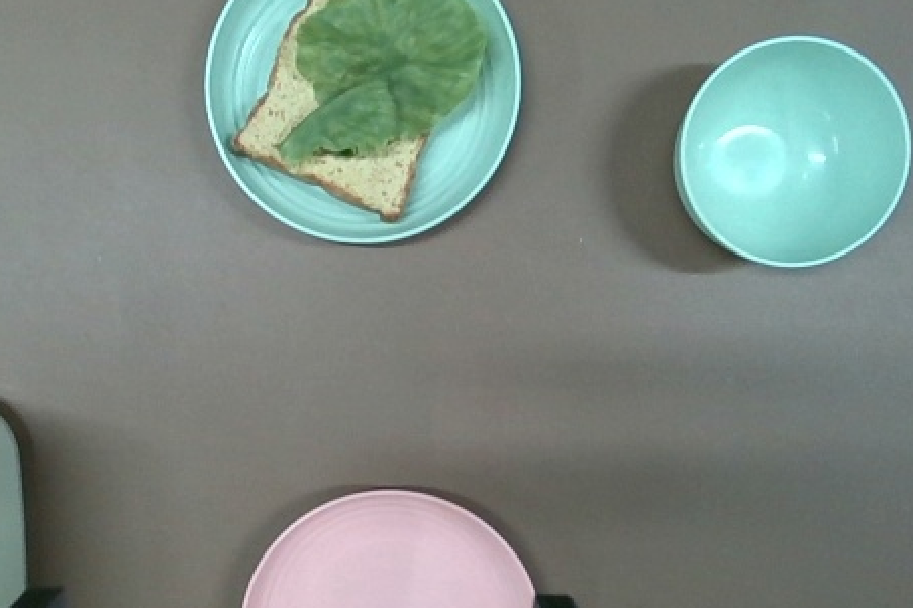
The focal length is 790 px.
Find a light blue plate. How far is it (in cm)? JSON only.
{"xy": [469, 144], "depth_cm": 50.3}
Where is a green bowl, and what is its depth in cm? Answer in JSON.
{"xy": [792, 160], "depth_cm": 49.5}
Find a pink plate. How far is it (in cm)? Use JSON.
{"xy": [388, 602], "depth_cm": 53.6}
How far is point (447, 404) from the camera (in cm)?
52.6
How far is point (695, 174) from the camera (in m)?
0.493
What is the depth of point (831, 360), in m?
0.516
